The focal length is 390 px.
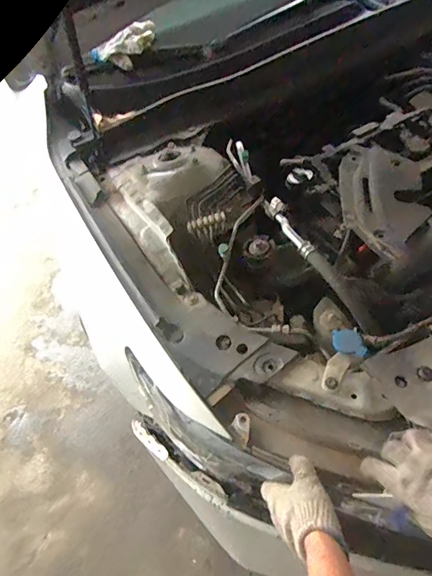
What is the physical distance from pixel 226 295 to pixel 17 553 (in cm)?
113.2

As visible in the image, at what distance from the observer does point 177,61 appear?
106.0 centimetres

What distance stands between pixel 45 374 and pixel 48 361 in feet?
0.192

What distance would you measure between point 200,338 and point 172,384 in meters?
0.085

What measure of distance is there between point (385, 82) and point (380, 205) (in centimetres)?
43.9

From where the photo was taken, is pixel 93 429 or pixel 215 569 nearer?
pixel 215 569

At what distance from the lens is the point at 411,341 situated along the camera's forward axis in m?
0.619

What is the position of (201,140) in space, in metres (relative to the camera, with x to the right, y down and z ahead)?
(-0.035, -0.351, 0.941)

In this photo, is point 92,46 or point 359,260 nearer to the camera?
point 359,260

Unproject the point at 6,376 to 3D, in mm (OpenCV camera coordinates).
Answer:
(-881, 374, 1661)

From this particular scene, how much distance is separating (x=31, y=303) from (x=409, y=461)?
1.767m

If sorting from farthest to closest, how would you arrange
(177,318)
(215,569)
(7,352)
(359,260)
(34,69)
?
(7,352), (215,569), (34,69), (359,260), (177,318)

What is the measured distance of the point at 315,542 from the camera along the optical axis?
0.438m

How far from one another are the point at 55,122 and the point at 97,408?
950mm

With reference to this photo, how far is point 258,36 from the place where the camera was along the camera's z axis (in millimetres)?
1044

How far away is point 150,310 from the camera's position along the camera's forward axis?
26.72 inches

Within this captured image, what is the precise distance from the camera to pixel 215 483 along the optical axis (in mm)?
693

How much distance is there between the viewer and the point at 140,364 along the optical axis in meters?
0.682

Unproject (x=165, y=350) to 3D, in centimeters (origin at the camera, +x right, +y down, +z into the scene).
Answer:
(-8.3, 10.2, 64.5)

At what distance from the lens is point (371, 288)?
2.308 feet

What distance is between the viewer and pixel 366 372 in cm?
59.0

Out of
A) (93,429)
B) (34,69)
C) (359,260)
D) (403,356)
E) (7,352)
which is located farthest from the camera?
(7,352)

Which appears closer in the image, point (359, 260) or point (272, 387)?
point (272, 387)
